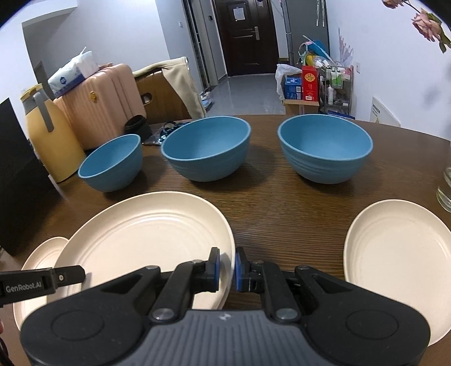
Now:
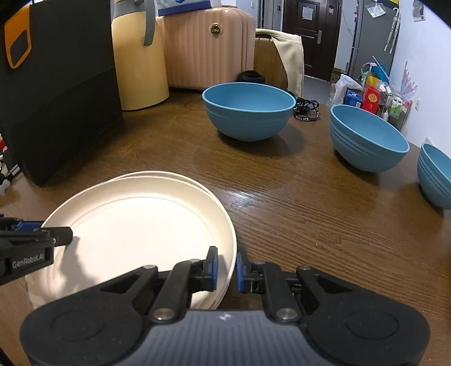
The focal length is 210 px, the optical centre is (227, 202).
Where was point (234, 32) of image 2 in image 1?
[106, 92]
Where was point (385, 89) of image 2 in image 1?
[322, 64]
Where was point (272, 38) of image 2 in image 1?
[162, 70]
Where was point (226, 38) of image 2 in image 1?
[102, 100]
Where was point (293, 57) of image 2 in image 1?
[183, 80]
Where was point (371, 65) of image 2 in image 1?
[307, 45]
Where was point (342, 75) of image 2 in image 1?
[278, 65]
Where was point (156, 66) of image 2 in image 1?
[65, 142]
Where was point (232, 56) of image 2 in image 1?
[113, 112]
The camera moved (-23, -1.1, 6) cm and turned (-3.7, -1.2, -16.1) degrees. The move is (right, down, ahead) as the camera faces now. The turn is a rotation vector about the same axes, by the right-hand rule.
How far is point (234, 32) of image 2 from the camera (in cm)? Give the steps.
Match in image 1: (106, 92)
Lens distortion: too large to triangulate
Depth ≈ 35.5 cm
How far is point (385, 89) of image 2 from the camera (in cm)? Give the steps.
Match in image 1: (322, 64)
Lens distortion: too large to triangulate
Depth ≈ 126.4 cm
